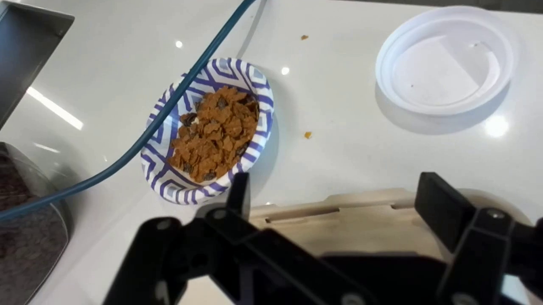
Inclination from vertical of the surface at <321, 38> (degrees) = 90
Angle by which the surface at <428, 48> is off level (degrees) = 3
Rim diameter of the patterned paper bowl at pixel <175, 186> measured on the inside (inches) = 5.3
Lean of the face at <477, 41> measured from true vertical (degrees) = 66
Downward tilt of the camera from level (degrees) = 55
